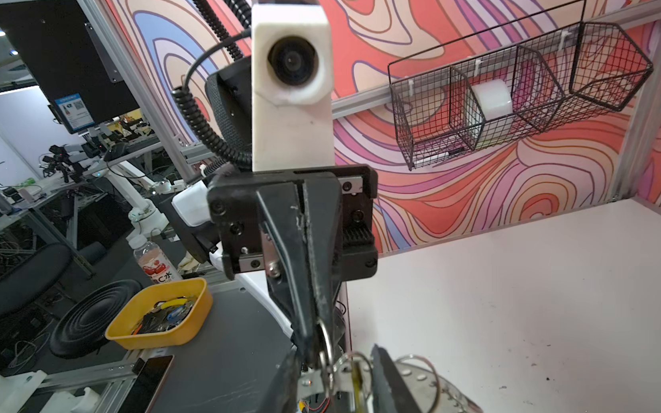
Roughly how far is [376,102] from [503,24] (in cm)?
26.7

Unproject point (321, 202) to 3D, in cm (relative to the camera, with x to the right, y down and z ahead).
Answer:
(-0.5, -0.2, 13.4)

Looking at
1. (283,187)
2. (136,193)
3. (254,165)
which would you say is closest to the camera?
(283,187)

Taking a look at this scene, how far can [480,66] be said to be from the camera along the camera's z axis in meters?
0.53

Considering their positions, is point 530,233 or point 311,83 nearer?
point 311,83

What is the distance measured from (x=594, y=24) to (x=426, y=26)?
0.975 feet

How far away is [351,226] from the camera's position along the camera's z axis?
0.618 feet

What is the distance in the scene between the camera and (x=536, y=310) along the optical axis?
49.8cm

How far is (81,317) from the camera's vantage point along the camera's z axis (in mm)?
1086

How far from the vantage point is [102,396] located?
59.5 centimetres

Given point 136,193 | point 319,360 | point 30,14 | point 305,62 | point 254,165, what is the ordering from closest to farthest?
point 319,360, point 305,62, point 254,165, point 30,14, point 136,193

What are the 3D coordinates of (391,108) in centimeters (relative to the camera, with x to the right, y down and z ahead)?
(13.2, -19.8, 58.5)

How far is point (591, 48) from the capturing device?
52.4 centimetres

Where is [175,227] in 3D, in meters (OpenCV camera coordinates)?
(-0.253, 0.033, 0.439)

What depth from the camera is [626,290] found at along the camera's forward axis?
483mm

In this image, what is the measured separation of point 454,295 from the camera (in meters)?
0.57

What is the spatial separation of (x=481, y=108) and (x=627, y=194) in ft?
1.84

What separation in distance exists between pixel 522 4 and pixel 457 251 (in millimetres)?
485

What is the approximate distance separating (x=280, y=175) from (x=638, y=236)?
2.603ft

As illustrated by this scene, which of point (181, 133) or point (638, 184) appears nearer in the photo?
point (181, 133)

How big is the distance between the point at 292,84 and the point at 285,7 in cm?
2.7

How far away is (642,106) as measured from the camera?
591mm

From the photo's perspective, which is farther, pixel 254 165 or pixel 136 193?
pixel 136 193
